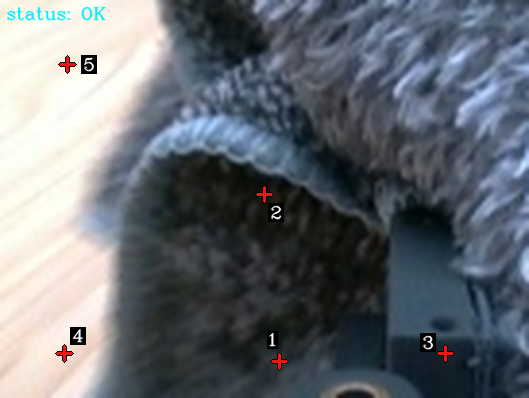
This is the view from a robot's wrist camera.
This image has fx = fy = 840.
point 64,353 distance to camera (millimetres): 257
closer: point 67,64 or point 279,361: point 279,361
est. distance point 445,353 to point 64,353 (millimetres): 198
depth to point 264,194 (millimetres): 132
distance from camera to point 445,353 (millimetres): 76
